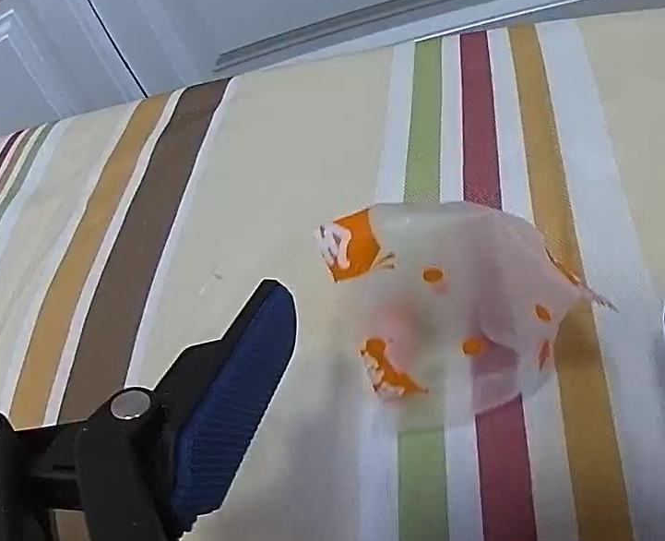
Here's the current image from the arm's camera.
Operator: Range to pixel (x=544, y=32)?
Robot: about 204 mm
Operator: So how far away from us is pixel (x=5, y=88) in this picture?
Robot: about 509 mm
Operator: Which is closest to the camera between pixel (x=419, y=354) and pixel (x=41, y=117)?
Robot: pixel (x=419, y=354)
